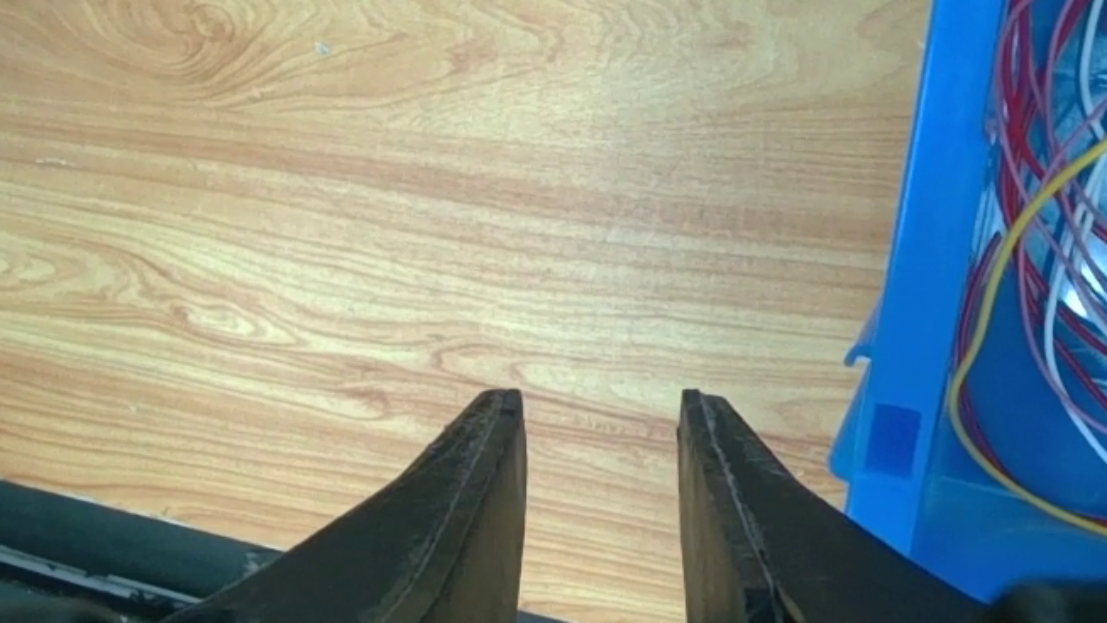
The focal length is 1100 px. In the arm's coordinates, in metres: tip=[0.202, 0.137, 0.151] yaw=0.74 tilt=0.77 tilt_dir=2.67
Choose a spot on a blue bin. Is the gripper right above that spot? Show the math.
Blue bin: pixel (947, 65)
Spot straight below the gripper: (782, 267)
Gap right in the image ≈ 0.043 m
Gap up in the image ≈ 0.046 m
Image right, in the arm's axes = (cos(yaw), sin(yaw)) = (cos(0.74), sin(0.74)) = (0.738, 0.674)
Image up, in the arm's axes = (-sin(yaw), cos(yaw)) = (-0.674, 0.738)
Move = gap right × image right + gap up × image up = 0.043 × (0.738, 0.674) + 0.046 × (-0.674, 0.738) = (0.001, 0.063) m
Goal = tip + move = (0.202, 0.137) + (0.001, 0.063) = (0.203, 0.200) m
Length of the move = √(0.001² + 0.063²) = 0.063 m
Lined up (within 0.02 m)? 0.063 ≥ 0.02, so no
